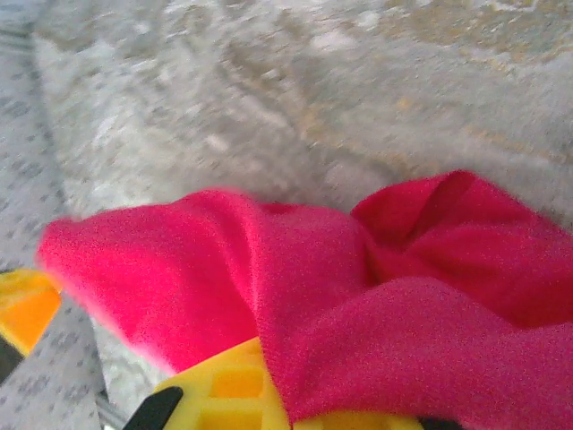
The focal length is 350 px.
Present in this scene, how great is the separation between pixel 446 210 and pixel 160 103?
33.7 centimetres

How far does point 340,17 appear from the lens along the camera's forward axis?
0.257 m

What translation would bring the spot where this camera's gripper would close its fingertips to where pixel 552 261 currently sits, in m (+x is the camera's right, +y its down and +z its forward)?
(0.139, -0.011, 0.090)

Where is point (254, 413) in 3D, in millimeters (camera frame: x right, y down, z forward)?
(-6, 33, 59)

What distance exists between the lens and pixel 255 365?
72 mm

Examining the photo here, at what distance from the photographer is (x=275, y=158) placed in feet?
1.046

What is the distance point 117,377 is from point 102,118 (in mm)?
464

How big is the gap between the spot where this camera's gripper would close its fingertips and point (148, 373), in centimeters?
56.3

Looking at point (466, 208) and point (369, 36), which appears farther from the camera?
point (369, 36)

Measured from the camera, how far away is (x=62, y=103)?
1.877ft

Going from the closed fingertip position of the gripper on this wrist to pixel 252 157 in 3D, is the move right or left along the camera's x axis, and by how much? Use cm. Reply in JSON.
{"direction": "left", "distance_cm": 3.4}

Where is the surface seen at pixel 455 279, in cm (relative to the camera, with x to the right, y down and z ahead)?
(10.2, 3.9, 21.1)

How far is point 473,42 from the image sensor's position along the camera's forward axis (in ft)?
0.687

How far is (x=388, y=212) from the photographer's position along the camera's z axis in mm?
248

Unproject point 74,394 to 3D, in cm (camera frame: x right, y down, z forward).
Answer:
(-43.6, 36.7, 70.9)

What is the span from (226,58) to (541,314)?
31.8cm

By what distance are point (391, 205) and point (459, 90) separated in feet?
0.278

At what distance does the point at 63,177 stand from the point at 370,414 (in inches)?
28.09

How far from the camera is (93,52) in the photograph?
483 millimetres

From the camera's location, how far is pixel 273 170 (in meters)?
0.323

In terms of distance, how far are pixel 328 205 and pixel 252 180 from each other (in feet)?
0.290

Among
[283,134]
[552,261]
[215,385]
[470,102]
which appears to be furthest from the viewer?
[283,134]

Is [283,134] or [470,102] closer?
[470,102]

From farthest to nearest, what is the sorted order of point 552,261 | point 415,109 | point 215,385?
point 415,109, point 552,261, point 215,385

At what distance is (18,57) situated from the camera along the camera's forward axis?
0.653 metres

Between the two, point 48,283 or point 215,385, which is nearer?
point 215,385

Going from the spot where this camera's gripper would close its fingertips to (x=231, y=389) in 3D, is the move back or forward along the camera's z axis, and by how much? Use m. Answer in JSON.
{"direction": "back", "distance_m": 0.022}
